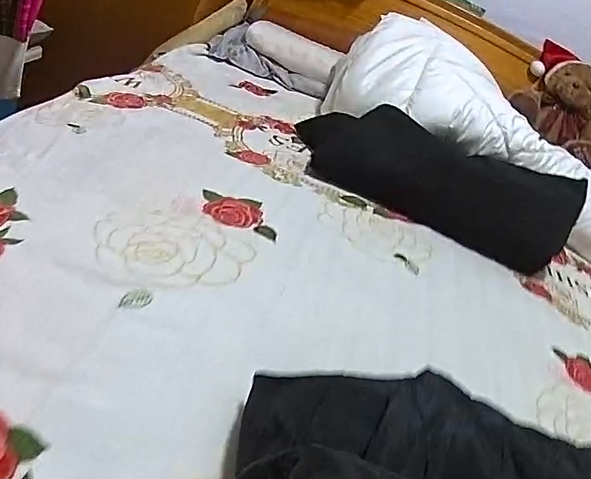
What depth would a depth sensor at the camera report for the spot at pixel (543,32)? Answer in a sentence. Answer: It's about 159 centimeters away.
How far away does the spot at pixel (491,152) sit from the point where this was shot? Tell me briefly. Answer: About 114 centimeters.
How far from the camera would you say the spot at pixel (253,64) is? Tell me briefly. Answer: Estimated at 141 centimeters.
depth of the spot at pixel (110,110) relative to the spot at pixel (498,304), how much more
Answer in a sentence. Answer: The spot at pixel (110,110) is 13 centimeters farther back.
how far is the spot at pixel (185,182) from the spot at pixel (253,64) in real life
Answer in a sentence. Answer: They're about 78 centimeters apart.
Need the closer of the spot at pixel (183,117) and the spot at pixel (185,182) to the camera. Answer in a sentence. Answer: It looks like the spot at pixel (185,182) is nearer.
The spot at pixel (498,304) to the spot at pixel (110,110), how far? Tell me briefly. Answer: approx 77 centimeters
